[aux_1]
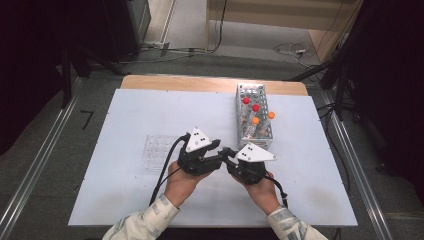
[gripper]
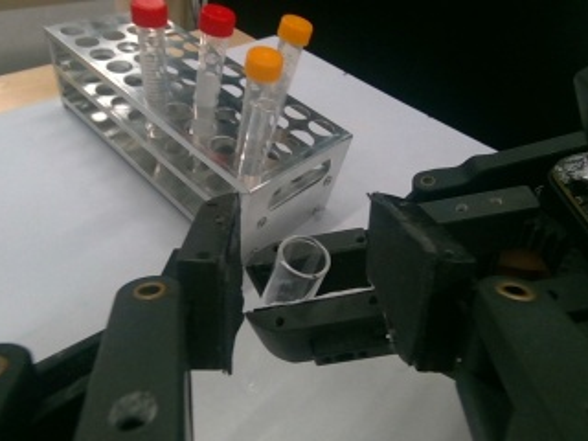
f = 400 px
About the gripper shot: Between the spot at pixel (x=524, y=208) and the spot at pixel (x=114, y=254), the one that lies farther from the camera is the spot at pixel (x=114, y=254).
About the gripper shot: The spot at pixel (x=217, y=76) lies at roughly 253 mm from the camera.
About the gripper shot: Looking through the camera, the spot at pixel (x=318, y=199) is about 303 mm away.
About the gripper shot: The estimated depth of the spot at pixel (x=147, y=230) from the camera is 276 mm.
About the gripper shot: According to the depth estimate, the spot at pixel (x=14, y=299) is 219 mm from the camera.
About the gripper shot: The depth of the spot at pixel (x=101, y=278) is 241 mm.
